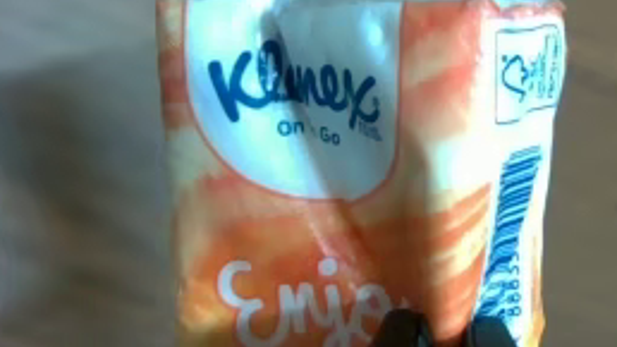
Between pixel (297, 326) and pixel (261, 199), what's the distance? [centimeters]

1.7 centimetres

Camera distance of pixel (300, 324)?
A. 5.3 centimetres
B. 1.4 centimetres
C. 2.7 centimetres
D. 10.5 centimetres

D

how far away is pixel (429, 336) from the camera in this shot
A. 9.1 centimetres
B. 5.4 centimetres

A

Range to pixel (297, 326)?
A. 2.2 centimetres
B. 10.5 centimetres
C. 4.9 centimetres
D. 22.7 centimetres

B

